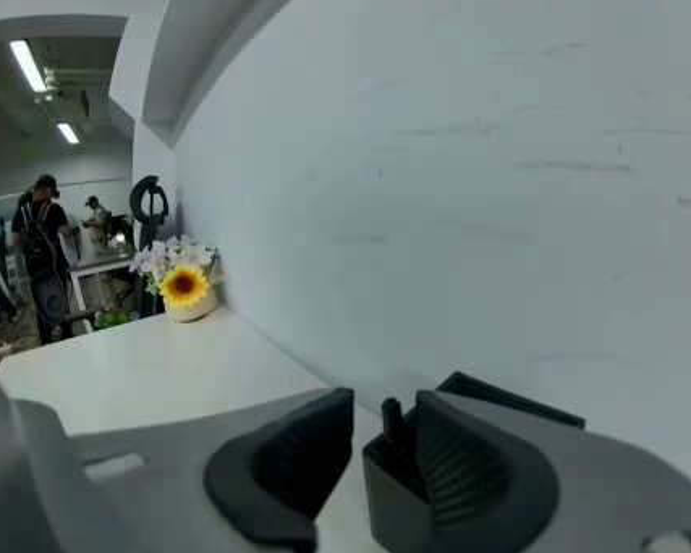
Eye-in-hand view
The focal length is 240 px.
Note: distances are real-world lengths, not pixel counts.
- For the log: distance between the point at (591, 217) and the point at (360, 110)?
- That's roughly 0.210 m.
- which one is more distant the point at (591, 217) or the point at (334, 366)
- The point at (334, 366) is farther.
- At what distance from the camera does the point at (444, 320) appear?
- Its depth is about 0.187 m.
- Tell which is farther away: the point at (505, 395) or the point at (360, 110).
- The point at (360, 110) is the more distant one.
